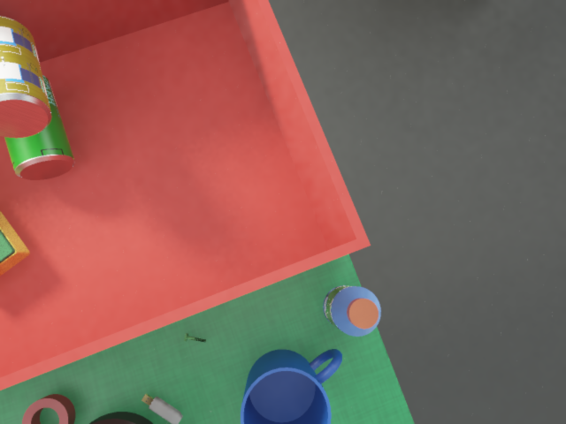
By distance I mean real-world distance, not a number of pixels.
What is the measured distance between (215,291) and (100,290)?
0.143m

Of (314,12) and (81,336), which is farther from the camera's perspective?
(314,12)

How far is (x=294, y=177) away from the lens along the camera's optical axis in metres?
0.557

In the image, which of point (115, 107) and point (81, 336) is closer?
point (81, 336)

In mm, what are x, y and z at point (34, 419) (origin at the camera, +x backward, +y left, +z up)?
(-488, 290, -241)

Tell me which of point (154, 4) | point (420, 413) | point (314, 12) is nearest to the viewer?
point (154, 4)

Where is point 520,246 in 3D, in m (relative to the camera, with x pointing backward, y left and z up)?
(-1.450, -0.821, -0.121)

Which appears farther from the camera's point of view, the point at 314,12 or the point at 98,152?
the point at 314,12

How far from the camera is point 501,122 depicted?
1524mm

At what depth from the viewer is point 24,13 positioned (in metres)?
0.484

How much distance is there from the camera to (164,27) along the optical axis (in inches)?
23.06

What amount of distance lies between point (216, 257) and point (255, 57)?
0.875ft

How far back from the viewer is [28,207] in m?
0.538

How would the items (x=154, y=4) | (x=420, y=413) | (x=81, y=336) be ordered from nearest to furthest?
(x=81, y=336), (x=154, y=4), (x=420, y=413)

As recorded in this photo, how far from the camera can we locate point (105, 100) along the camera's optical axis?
1.854 feet

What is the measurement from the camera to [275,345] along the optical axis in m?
0.524

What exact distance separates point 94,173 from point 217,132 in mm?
170

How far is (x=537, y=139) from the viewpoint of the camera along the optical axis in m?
1.518

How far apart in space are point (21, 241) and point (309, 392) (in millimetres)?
405

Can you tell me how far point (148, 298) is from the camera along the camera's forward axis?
525 mm

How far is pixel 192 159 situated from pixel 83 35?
0.217 meters

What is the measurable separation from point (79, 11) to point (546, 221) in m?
1.537

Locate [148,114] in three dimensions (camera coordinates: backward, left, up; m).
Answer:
(-0.564, 0.181, 0.131)
